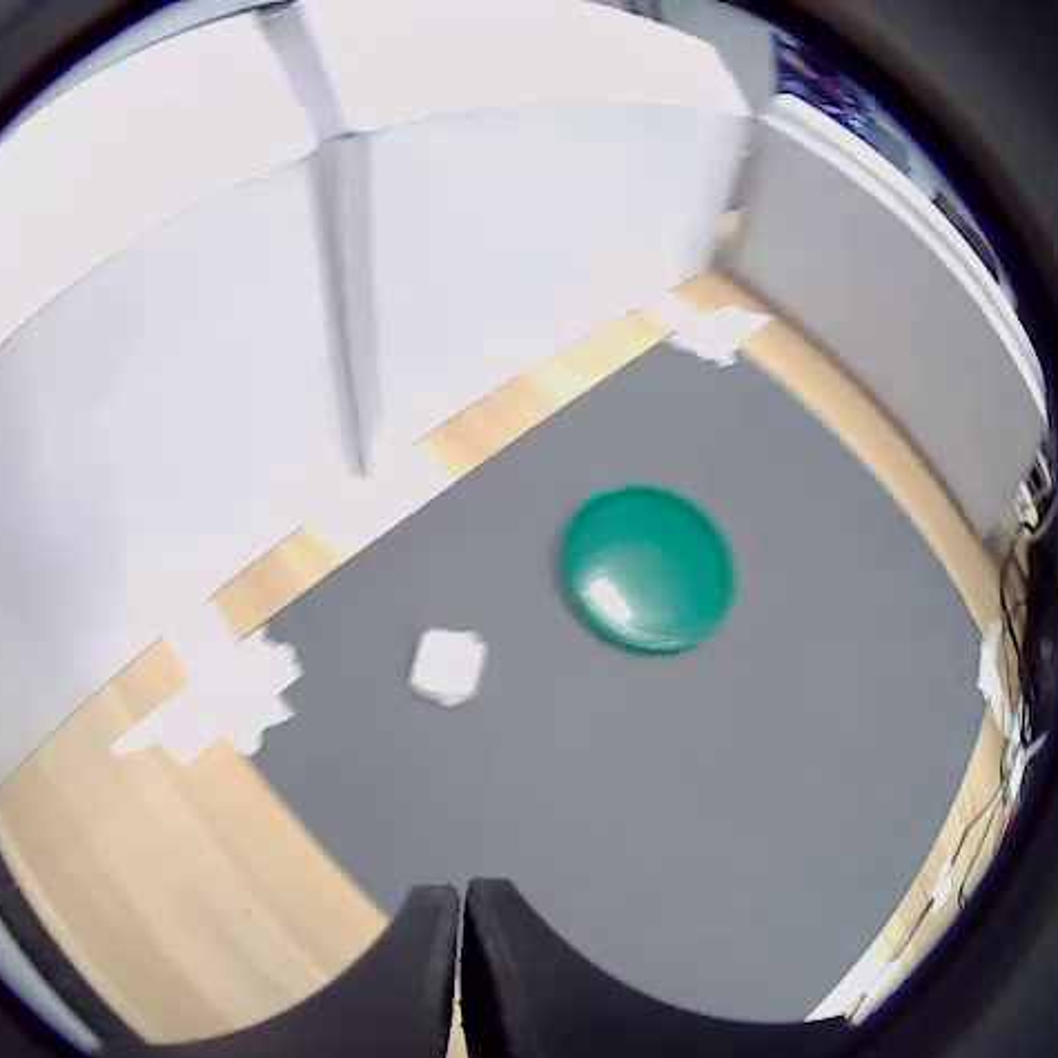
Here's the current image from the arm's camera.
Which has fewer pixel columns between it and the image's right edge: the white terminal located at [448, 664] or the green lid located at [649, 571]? The green lid
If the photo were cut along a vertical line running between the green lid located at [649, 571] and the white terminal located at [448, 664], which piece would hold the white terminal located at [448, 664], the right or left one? Left
